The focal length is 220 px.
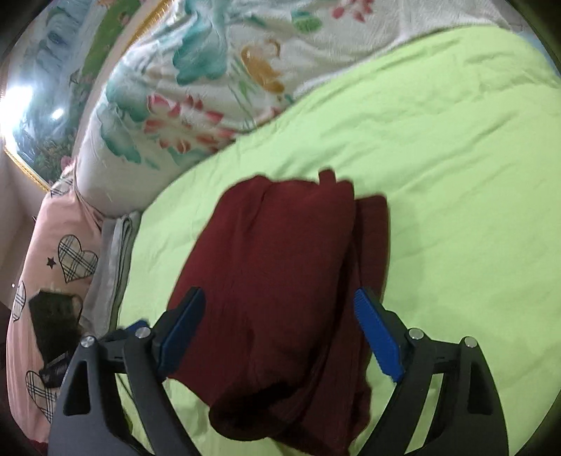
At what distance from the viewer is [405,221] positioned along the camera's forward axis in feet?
0.524

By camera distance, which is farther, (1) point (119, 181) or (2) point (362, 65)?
(1) point (119, 181)

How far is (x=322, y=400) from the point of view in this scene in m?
0.114

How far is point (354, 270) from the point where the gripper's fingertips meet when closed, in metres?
0.062

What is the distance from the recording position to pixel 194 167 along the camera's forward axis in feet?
1.657

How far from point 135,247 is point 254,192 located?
0.571m

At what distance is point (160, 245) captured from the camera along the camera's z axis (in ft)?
1.548

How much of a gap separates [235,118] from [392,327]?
0.455 meters

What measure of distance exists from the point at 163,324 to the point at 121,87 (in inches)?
21.41

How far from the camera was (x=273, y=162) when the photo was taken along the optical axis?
0.323 m

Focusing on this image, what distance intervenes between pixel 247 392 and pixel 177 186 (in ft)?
1.697

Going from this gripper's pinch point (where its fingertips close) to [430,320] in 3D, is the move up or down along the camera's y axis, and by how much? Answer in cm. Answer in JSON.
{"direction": "down", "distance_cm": 2.4}

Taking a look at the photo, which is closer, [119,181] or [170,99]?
[170,99]

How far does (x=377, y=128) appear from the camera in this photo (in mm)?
221

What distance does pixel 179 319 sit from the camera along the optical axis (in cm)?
8.0

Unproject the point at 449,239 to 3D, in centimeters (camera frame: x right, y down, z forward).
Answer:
(13.1, 0.7, 12.6)

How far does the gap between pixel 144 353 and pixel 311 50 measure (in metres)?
0.452

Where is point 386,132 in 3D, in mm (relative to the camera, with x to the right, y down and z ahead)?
(127, -115, 211)

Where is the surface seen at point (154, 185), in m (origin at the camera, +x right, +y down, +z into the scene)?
(-0.368, -0.136, 0.556)

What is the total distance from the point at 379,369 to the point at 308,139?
0.285 metres

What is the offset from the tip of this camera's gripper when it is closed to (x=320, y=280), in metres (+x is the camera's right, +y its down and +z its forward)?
(0.027, -0.003, 0.012)

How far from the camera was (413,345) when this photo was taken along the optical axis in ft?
0.199

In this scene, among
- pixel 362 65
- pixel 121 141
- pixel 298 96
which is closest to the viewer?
pixel 362 65

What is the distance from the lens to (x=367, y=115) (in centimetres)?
23.7

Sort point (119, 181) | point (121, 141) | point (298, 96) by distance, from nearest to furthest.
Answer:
point (298, 96) < point (121, 141) < point (119, 181)

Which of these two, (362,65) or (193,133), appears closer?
(362,65)

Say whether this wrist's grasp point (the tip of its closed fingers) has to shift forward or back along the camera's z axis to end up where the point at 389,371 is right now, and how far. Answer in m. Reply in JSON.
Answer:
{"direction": "back", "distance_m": 0.068}
